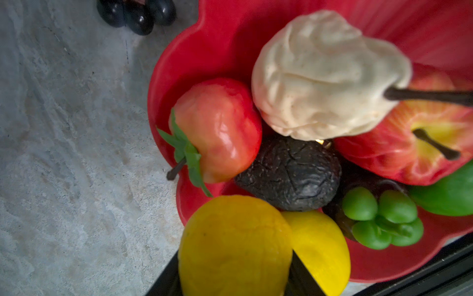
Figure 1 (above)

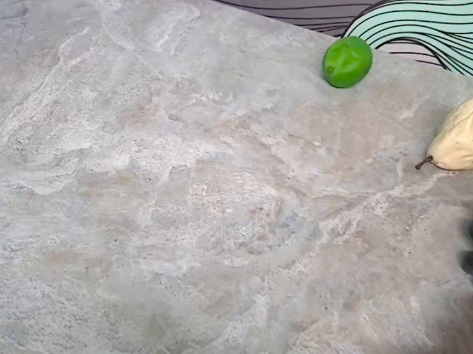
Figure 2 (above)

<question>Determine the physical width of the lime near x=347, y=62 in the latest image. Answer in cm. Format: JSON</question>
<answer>{"estimate_cm": 6.1}</answer>
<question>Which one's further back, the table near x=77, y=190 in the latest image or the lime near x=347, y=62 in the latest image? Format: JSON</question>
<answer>{"estimate": "lime"}</answer>
